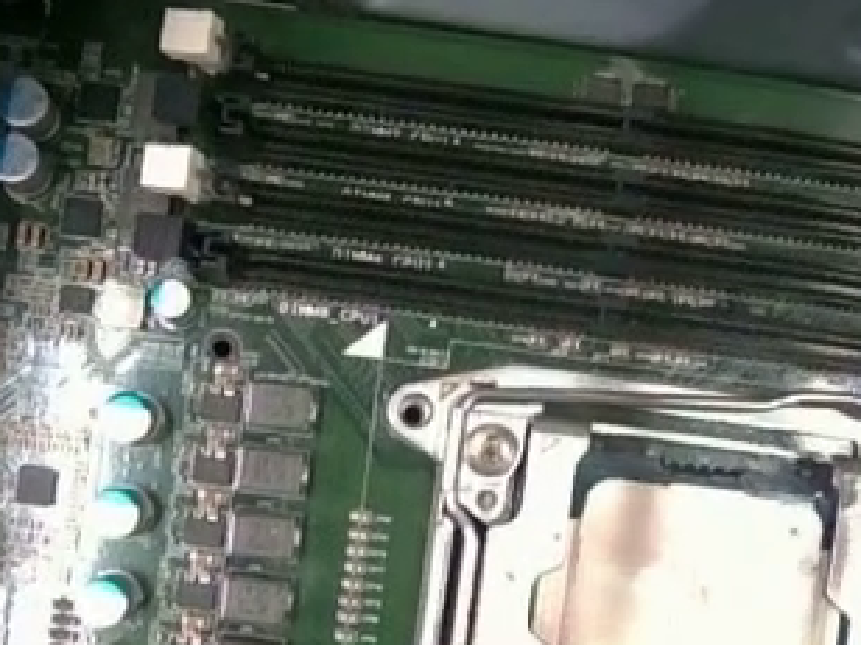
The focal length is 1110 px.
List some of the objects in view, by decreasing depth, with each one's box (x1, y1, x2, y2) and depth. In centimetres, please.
- silver cylindrical capacitor: [98, 388, 165, 447], 17.2 cm
- silver cylindrical capacitor: [89, 486, 157, 539], 17.2 cm
- silver cylindrical capacitor: [78, 570, 145, 631], 17.2 cm

